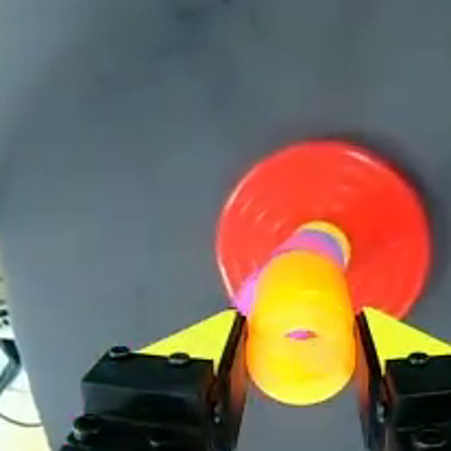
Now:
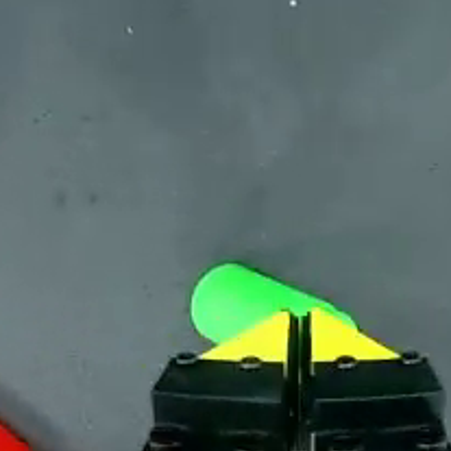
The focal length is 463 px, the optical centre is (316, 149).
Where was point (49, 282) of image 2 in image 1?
[415, 81]
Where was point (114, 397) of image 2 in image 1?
[446, 131]
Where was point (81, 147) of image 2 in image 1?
[422, 25]
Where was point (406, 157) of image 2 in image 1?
out of view
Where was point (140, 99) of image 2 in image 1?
[442, 5]
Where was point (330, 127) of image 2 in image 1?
out of view
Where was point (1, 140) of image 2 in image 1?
[384, 28]
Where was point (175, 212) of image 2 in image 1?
out of view
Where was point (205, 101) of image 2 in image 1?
out of view
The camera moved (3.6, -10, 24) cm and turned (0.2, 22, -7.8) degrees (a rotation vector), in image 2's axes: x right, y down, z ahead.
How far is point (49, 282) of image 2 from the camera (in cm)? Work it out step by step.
Match in image 1: (415, 81)
Lens distortion: too large to triangulate
Estimated depth ≈ 13.7 cm
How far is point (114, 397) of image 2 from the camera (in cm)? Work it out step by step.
Match in image 1: (446, 131)
Lens distortion: too large to triangulate
Estimated depth ≈ 13.9 cm
